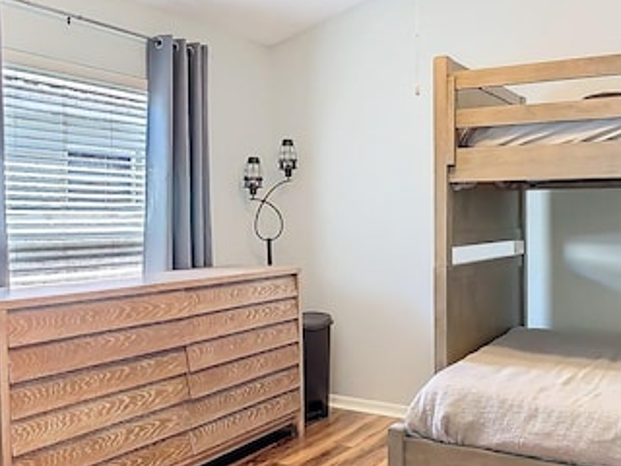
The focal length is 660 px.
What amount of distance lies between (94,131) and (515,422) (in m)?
2.40

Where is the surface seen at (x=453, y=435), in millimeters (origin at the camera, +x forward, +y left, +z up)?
(2104, -464, -653)

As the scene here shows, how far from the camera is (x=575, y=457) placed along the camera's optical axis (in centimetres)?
189

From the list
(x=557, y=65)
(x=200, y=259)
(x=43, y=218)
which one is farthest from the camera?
(x=200, y=259)

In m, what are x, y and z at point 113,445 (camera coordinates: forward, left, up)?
(2.59, 0.72, -0.79)

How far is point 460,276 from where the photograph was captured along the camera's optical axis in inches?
101

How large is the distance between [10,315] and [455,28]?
2619 mm

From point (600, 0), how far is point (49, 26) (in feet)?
8.58

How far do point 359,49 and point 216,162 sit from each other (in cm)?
108

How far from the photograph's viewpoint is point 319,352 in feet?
12.7

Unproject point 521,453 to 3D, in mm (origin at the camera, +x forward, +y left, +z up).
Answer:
(1990, -653, -679)

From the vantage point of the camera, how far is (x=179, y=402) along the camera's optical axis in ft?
9.36

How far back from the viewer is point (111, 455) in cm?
259

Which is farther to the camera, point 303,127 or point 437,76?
point 303,127

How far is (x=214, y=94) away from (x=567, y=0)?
6.59ft

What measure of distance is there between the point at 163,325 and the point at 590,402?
1681mm

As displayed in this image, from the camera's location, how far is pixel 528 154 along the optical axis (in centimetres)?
222

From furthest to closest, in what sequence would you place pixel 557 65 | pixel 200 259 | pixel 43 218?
1. pixel 200 259
2. pixel 43 218
3. pixel 557 65

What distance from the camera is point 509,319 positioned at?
3.16 meters

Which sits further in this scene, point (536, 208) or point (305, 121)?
point (305, 121)

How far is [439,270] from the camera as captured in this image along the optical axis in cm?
241

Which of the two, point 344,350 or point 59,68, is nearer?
point 59,68

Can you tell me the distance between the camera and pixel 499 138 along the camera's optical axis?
2315 mm
